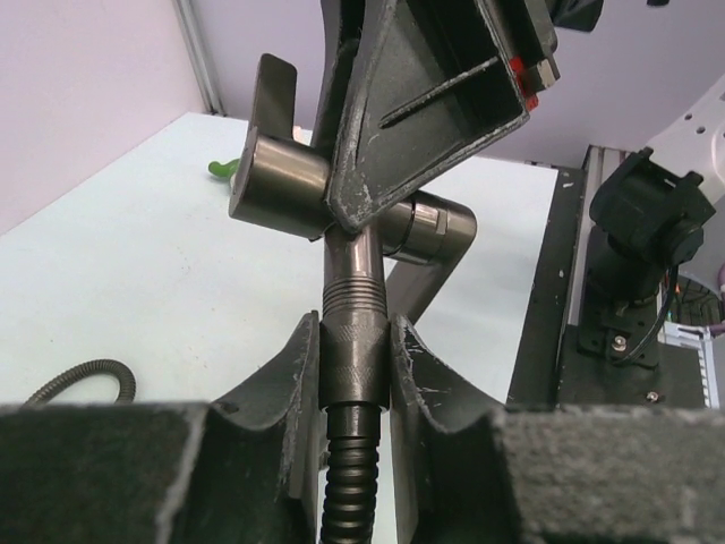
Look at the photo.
the black flexible hose at (x=347, y=487) distance from lens: 113 mm.
depth of the spot at (x=684, y=283): 481 mm.
the spot at (x=432, y=373) depth (from camera): 94 mm.
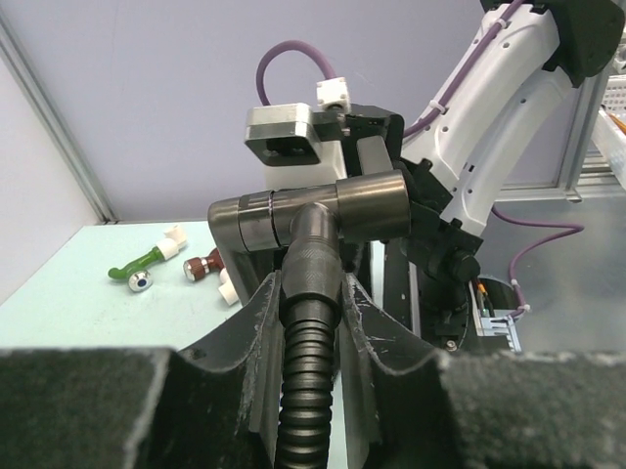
the faucet at (x=364, y=207) distance from lens: 170 mm.
depth of the ribbed hose at (x=308, y=392): 108 mm.
the spot at (x=16, y=205) depth (from camera): 738 mm.
